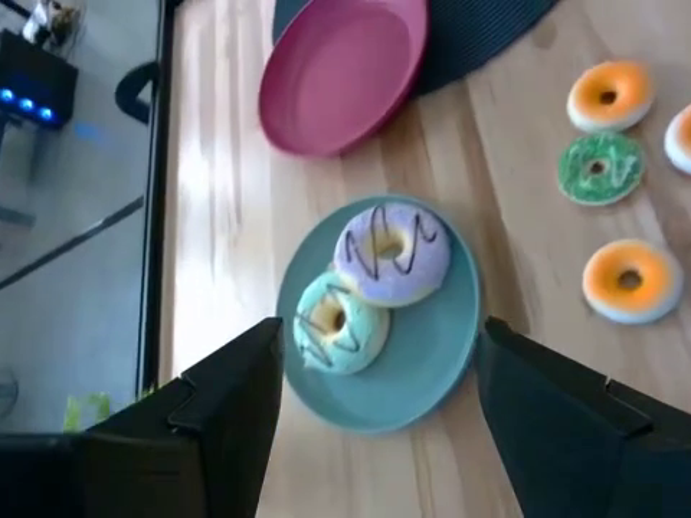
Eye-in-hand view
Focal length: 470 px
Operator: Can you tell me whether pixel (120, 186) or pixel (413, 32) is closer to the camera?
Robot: pixel (413, 32)
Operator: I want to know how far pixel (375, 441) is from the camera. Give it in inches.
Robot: 14 inches
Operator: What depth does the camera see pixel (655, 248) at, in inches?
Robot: 10 inches
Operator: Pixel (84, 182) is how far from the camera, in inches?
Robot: 113 inches
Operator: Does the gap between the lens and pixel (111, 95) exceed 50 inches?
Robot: yes
